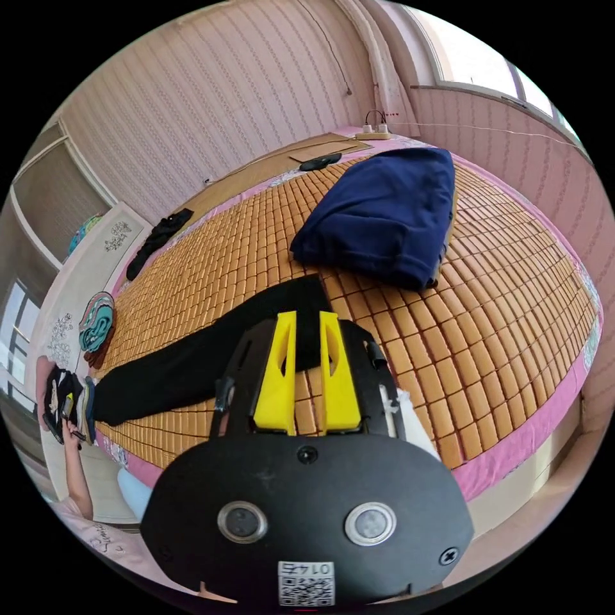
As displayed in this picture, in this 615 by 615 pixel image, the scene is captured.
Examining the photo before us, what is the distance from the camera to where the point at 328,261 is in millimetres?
271

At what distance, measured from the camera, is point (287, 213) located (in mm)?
424

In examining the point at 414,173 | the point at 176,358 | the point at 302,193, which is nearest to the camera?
the point at 414,173

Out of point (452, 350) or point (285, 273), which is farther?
point (285, 273)

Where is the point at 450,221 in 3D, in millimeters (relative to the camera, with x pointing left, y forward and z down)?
(-202, 191, -133)

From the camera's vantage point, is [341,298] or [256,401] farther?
[341,298]

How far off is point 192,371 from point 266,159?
144.6 centimetres

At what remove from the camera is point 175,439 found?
21.7 centimetres

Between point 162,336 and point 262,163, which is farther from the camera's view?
point 262,163

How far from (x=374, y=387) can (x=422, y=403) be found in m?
0.140

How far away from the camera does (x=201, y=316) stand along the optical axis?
0.343 m

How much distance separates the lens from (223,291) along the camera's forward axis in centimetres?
35.3

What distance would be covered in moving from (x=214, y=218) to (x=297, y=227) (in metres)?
0.503

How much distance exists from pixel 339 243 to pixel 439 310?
0.162 metres

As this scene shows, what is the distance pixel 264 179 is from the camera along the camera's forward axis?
710 millimetres

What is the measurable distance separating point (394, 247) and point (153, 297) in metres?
0.736

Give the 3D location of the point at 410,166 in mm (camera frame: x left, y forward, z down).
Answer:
(-186, 230, -270)

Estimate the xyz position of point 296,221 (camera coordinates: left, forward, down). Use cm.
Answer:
(3.1, 39.0, -21.8)

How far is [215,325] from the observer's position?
0.307m

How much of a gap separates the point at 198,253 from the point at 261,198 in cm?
29.2

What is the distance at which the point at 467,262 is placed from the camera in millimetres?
200

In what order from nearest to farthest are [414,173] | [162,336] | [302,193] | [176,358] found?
1. [414,173]
2. [176,358]
3. [162,336]
4. [302,193]

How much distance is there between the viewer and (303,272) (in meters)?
0.300
